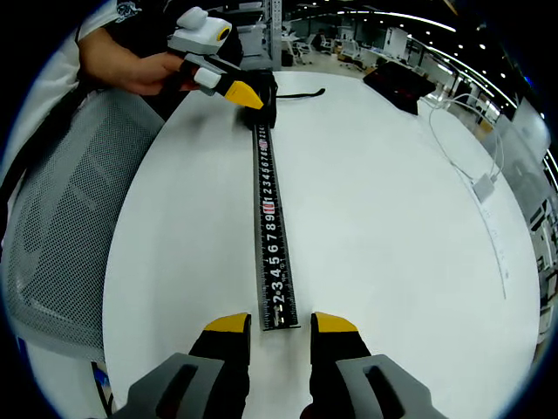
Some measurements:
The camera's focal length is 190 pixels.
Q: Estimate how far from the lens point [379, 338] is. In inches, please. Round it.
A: Point [379, 338] appears at a camera distance of 5 inches.
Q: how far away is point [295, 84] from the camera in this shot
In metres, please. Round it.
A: The camera sees point [295, 84] at a depth of 0.36 metres.
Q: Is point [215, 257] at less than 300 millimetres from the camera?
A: yes
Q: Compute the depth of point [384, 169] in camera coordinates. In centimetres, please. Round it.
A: Point [384, 169] has a depth from the camera of 22 centimetres.
